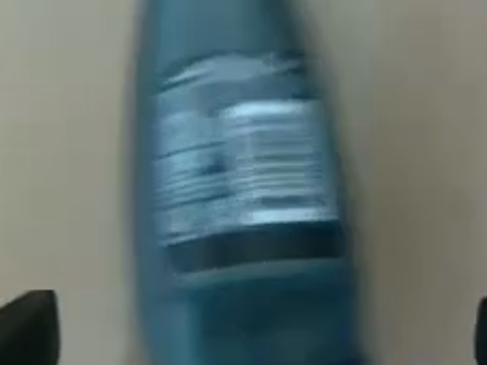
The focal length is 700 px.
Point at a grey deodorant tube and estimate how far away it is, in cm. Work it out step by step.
Pixel: (245, 314)
Endpoints: (133, 242), (347, 227)
Size in the image = √((347 - 133)² + (242 - 227)²) = 215 px
Real size ≈ 3.9 cm
Distance = focal length × real size / size in the image = 700 × 3.9 / 215 = 12.7 cm
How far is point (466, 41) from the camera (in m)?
0.15
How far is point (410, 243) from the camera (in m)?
0.16
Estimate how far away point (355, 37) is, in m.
0.15
